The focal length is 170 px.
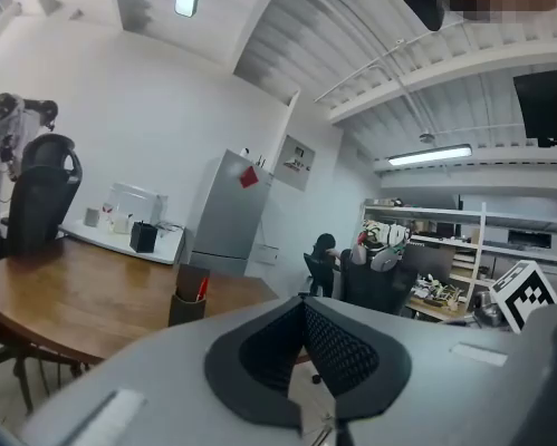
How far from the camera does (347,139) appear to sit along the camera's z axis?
8.896ft

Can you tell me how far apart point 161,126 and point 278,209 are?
161.7 centimetres

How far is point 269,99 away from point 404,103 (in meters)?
1.817

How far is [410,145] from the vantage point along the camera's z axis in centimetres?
221.4

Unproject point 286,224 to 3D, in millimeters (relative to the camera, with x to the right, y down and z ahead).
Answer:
(97, 22, 2137)

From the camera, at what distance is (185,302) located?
36.6cm

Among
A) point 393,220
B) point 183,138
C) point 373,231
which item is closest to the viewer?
point 373,231

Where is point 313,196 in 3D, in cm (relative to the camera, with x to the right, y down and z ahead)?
(47.9, -36.9, 229.2)

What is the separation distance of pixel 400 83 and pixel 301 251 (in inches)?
91.59

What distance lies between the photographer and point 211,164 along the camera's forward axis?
155.9 centimetres

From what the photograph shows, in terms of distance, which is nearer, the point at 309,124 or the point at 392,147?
the point at 309,124

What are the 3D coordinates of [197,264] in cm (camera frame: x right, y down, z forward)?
(-66.3, 33.8, 131.1)

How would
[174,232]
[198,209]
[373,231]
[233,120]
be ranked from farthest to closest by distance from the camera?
[233,120], [198,209], [174,232], [373,231]

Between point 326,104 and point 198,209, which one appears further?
point 326,104

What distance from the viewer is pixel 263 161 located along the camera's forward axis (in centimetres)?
188.9

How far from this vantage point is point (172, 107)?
149.2 centimetres

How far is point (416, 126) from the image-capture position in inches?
69.32

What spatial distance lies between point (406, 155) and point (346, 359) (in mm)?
2789

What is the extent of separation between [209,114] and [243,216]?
130.6 centimetres

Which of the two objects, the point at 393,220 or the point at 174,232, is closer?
the point at 174,232

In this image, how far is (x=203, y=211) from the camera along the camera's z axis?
4.169 ft

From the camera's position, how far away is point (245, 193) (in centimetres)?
145.3

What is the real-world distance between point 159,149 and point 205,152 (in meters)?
0.499
